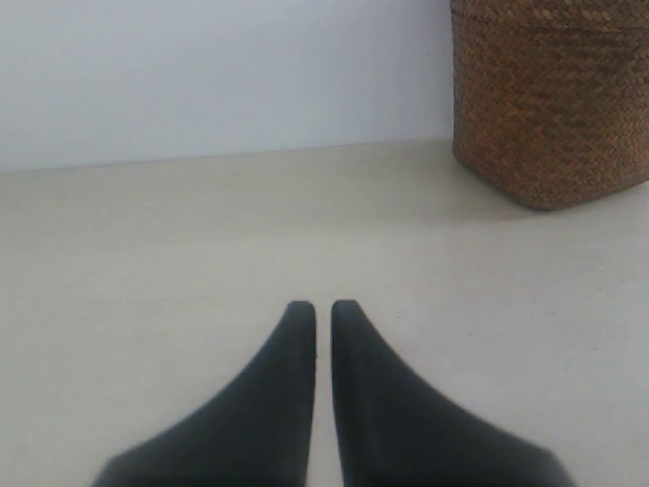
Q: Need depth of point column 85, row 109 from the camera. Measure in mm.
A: I'd say 655 mm.
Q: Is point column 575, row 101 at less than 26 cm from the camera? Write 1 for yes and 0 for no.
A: 0
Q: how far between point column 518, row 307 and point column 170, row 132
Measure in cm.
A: roughly 48.5 cm
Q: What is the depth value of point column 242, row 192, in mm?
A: 599 mm or so.
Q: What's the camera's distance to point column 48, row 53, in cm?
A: Close to 61.6 cm.
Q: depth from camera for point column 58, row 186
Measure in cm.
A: Its depth is about 64.8 cm.
